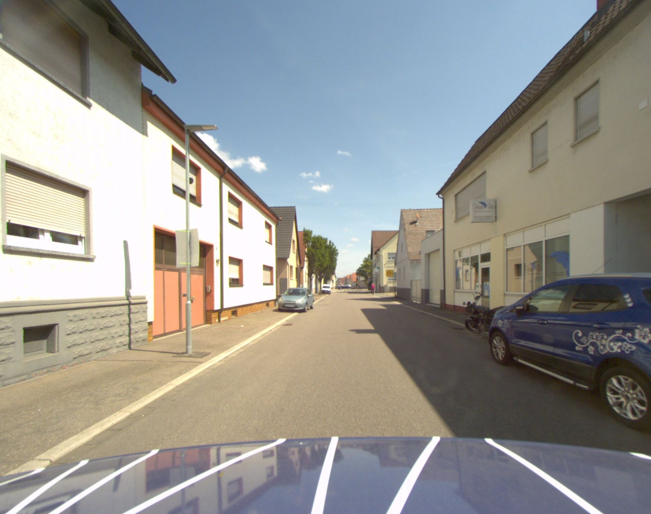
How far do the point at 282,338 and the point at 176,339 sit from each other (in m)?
3.21

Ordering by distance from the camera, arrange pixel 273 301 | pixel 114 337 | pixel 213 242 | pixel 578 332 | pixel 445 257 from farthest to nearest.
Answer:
pixel 273 301 > pixel 445 257 > pixel 213 242 > pixel 114 337 > pixel 578 332

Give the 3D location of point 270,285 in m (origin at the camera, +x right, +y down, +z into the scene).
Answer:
(-3.75, 2.03, 20.79)

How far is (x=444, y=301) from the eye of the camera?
691 inches

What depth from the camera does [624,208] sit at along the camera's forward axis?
6825mm

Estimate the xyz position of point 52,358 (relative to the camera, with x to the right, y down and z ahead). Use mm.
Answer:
(-4766, 1792, 5250)

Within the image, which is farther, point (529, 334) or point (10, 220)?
point (10, 220)

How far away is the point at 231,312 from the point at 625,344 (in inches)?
512

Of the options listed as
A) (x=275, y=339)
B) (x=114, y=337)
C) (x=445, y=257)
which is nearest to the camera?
(x=114, y=337)

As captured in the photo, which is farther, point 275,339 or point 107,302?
point 275,339

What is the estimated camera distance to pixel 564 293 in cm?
412

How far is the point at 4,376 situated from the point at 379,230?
67.1 meters

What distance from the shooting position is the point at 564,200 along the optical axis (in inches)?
319

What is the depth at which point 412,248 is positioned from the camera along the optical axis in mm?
28064

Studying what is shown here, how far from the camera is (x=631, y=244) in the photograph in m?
6.72

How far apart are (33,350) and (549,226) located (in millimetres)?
12401

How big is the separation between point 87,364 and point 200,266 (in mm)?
6201

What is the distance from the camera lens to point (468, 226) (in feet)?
47.3

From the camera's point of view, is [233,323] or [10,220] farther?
[233,323]

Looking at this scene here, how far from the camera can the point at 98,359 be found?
6168 millimetres

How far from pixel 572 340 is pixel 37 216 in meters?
8.54

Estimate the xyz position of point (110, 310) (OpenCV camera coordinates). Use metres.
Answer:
(-4.63, 1.18, 6.55)

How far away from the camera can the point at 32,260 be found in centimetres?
512
